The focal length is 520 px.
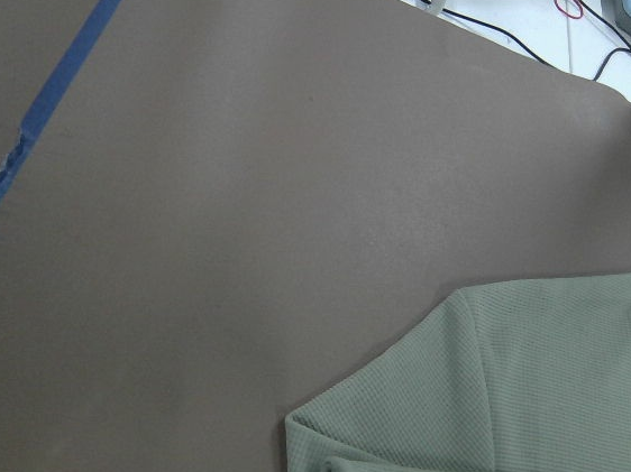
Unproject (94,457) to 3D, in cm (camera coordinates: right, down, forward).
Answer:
(-8.1, 8.2, 19.3)

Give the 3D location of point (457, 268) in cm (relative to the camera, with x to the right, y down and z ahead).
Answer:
(7.6, 1.8, 28.2)

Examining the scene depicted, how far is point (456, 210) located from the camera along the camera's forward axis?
0.980 ft

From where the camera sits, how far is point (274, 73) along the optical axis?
0.974ft

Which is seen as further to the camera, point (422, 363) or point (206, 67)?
point (206, 67)

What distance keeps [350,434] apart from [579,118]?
0.928 ft

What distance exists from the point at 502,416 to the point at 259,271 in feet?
0.442

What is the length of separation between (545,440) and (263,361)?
0.143m

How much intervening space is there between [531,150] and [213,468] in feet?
0.885

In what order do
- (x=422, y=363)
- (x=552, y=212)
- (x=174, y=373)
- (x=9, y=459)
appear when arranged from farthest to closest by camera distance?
(x=552, y=212) > (x=422, y=363) > (x=174, y=373) > (x=9, y=459)

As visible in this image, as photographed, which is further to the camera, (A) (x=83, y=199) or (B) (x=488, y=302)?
(B) (x=488, y=302)

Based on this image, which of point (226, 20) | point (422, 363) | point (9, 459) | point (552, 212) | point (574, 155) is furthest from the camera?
point (574, 155)

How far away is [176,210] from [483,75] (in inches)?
9.21

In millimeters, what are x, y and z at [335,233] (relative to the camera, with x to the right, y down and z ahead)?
(10, -1, 266)

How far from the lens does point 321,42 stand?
0.320 m

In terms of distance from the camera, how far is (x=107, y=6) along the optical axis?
0.915 feet

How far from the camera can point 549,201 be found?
0.327 meters

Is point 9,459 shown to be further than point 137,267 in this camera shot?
No

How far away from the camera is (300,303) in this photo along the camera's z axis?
0.244 metres

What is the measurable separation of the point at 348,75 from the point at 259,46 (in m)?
0.056

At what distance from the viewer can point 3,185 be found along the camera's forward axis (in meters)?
0.222

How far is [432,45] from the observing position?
353 millimetres

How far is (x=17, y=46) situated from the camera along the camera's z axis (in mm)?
252
